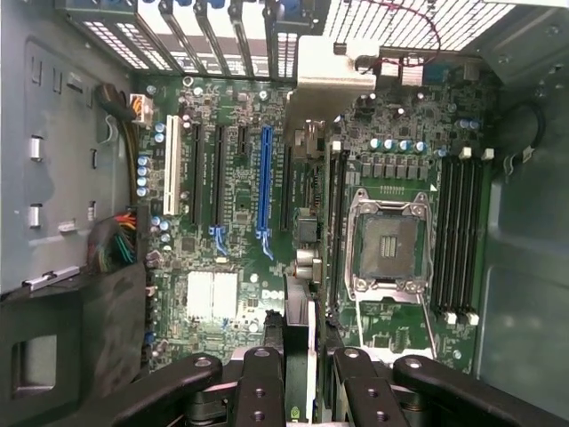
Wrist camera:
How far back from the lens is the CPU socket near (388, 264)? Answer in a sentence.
The CPU socket near (388, 264) lies at roughly 320 mm from the camera.
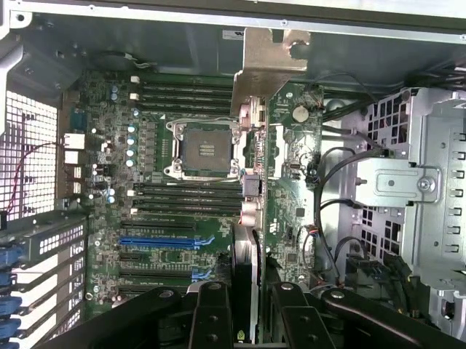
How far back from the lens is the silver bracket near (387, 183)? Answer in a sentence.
The silver bracket near (387, 183) lies at roughly 285 mm from the camera.
